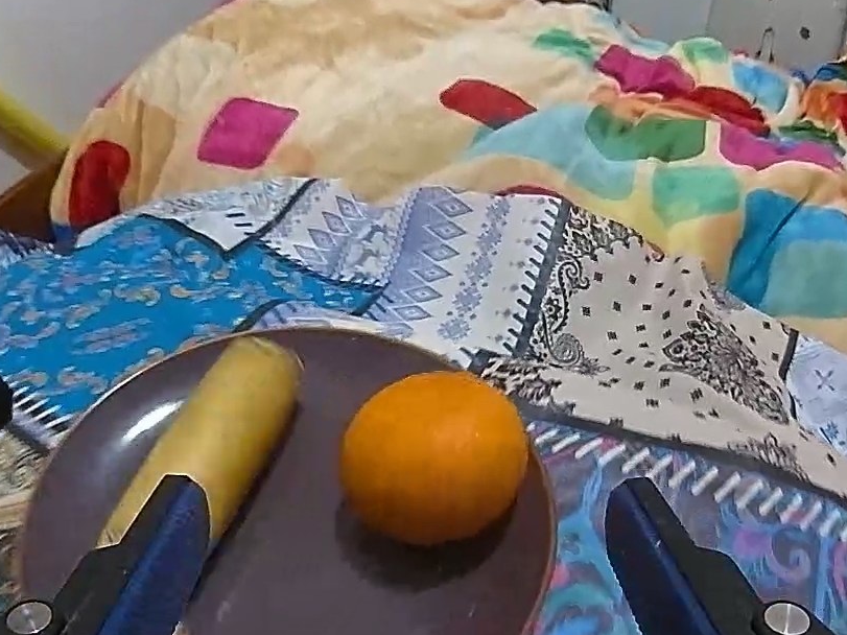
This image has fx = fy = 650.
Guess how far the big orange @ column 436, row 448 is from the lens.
Roughly 19.6cm.
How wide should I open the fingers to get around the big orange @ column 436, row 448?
Roughly 6.2cm.
